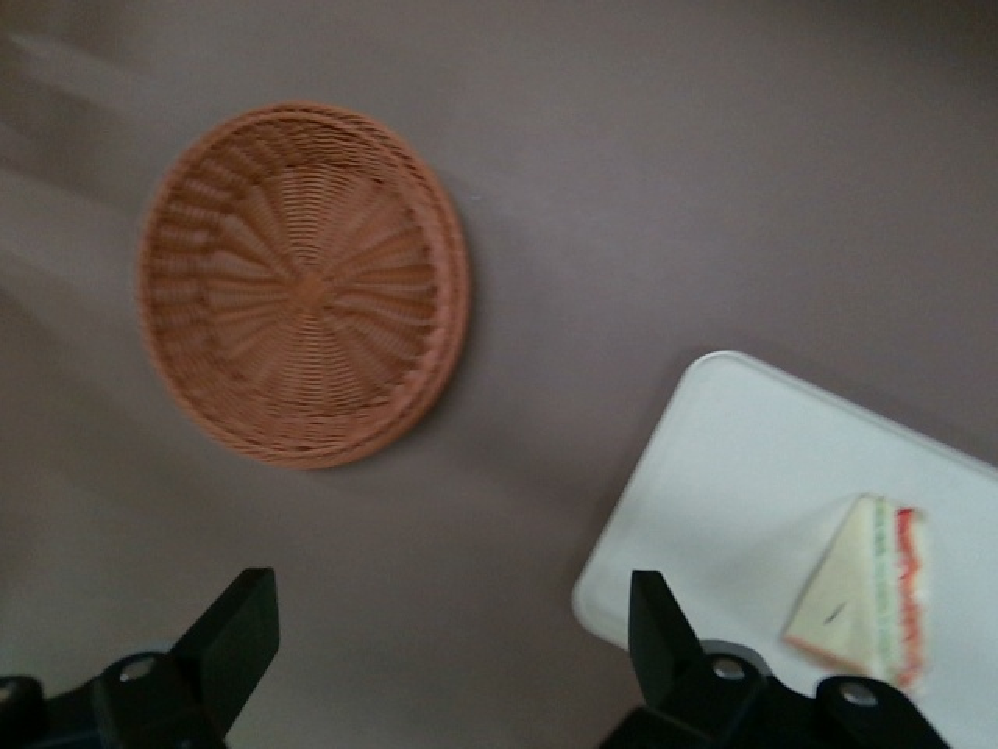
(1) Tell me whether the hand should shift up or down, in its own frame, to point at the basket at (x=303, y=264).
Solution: Up.
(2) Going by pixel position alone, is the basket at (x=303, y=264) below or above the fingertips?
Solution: Above.
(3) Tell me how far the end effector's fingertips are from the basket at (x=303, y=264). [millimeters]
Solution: Approximately 427 millimeters.
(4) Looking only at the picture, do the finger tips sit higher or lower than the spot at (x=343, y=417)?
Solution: Lower.
